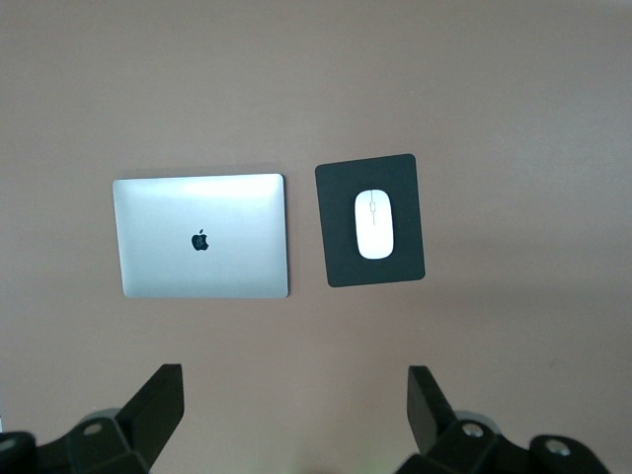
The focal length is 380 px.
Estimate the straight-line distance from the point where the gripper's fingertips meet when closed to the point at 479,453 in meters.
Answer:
0.086

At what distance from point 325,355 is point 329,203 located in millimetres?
265

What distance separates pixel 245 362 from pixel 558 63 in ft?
2.321

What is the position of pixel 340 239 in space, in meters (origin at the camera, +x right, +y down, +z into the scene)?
(0.035, -0.003, 0.644)

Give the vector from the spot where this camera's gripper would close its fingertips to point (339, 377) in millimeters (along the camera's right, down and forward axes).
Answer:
(46, 179, 512)

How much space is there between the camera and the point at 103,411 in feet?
2.402

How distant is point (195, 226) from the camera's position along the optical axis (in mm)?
659

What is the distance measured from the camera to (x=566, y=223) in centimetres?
60.6

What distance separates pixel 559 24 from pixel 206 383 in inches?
32.63

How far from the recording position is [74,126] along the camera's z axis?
2.178ft

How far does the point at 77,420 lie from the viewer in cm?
74.0

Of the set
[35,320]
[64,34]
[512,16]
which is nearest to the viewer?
[512,16]

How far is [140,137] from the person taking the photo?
65.5 cm

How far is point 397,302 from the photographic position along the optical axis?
0.649 m

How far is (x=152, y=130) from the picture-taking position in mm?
651

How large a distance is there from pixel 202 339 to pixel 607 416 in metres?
0.708

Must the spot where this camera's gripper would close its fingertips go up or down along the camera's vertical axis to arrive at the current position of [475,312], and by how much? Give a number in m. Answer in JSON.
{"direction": "down", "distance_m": 0.057}

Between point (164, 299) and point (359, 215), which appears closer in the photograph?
point (359, 215)

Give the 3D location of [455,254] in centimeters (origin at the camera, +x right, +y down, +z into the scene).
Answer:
(22.5, 2.1, 62.9)

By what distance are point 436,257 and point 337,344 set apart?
227 mm

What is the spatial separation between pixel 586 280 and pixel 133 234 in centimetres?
76.7

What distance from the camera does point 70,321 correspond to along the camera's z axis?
2.342 ft

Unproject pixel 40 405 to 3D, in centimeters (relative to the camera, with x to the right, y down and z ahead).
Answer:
(-54.5, 32.2, 74.4)

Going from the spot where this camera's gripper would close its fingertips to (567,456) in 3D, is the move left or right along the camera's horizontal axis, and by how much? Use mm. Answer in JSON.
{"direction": "right", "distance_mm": 70}

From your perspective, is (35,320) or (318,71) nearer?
(318,71)

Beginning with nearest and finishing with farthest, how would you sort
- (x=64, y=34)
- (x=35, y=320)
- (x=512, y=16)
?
(x=512, y=16)
(x=64, y=34)
(x=35, y=320)

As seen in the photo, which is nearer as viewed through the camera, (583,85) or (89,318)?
(583,85)
